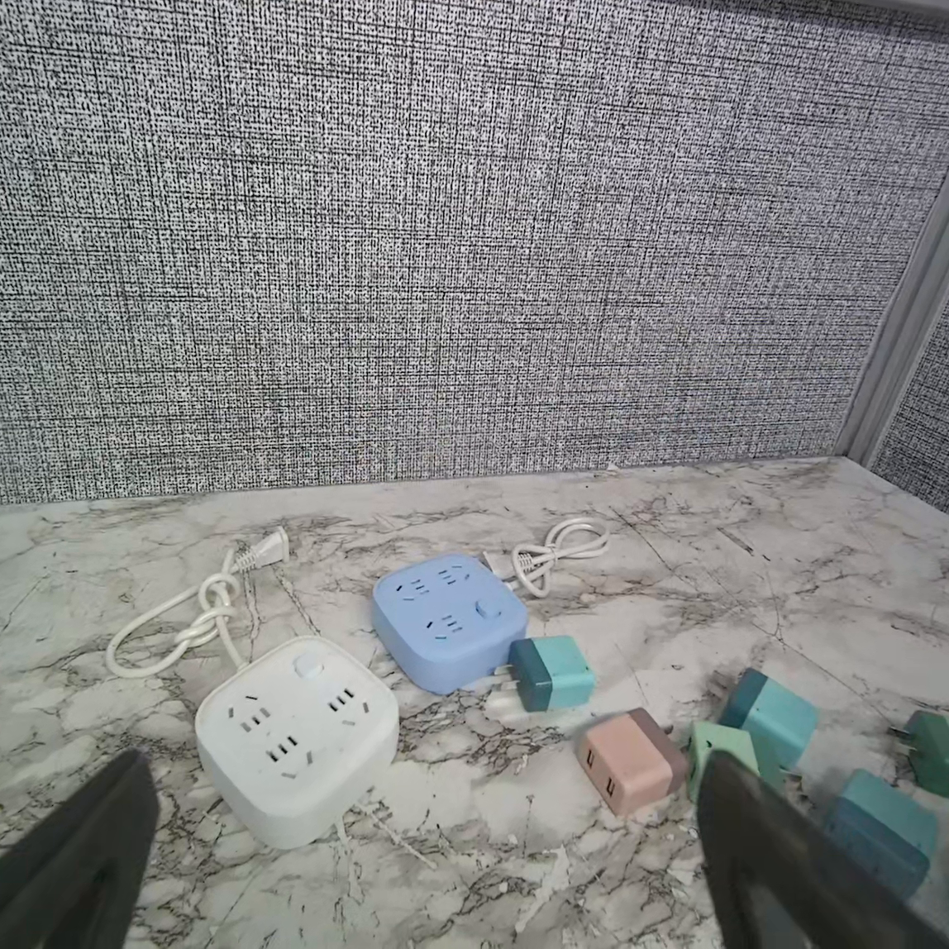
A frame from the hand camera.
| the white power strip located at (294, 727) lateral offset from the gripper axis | Left 2.7 inches |
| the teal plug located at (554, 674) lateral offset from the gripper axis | Right 3.5 inches |
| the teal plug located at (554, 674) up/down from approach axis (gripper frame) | Down 7.4 inches |
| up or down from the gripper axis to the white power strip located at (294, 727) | Down |
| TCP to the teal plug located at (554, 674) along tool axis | 8.0 inches |
